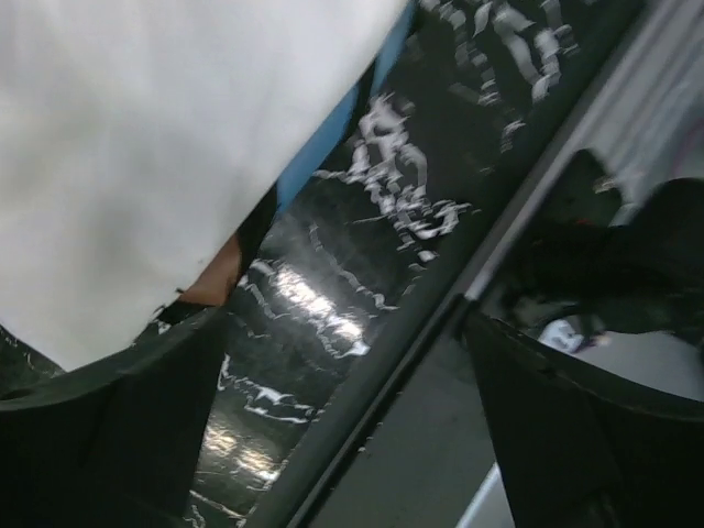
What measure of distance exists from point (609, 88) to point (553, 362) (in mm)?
377

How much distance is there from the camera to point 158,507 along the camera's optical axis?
0.100 meters

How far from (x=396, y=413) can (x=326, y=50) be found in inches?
9.86

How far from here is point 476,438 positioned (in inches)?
13.71

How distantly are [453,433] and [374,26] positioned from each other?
29.2cm

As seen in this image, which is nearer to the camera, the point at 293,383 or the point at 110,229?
the point at 110,229

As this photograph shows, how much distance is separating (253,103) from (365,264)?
0.515ft

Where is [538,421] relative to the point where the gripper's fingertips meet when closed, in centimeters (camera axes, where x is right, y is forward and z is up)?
(4.4, -5.2, -1.6)

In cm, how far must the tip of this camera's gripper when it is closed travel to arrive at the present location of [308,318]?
14.5

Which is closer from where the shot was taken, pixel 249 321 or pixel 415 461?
pixel 249 321

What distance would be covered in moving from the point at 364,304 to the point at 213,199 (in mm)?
160

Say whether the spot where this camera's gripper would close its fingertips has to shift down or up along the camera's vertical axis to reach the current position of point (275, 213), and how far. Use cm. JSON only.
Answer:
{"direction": "up", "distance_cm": 4.3}

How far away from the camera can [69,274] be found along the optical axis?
14.8cm

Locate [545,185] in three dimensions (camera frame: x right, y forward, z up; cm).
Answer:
(15.8, 35.2, 6.8)

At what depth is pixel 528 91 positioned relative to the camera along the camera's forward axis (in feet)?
1.120

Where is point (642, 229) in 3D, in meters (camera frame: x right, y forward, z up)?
(0.166, 0.243, 0.022)

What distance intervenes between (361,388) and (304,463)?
2.58 inches

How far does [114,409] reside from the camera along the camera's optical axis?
0.081 m

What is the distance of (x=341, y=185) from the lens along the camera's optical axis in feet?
0.953

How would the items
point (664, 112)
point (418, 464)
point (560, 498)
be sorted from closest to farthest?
1. point (560, 498)
2. point (418, 464)
3. point (664, 112)

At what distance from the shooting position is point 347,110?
19.7 cm

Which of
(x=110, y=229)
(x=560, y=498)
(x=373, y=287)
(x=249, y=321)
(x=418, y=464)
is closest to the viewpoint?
(x=560, y=498)

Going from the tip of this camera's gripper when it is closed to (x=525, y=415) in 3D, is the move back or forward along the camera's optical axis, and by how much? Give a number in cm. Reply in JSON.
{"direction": "back", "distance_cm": 4.5}

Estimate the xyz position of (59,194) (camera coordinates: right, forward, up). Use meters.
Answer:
(-0.099, 0.143, 0.025)

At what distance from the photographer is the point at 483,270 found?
339 mm

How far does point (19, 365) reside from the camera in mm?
231

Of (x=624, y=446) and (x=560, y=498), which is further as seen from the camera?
(x=560, y=498)
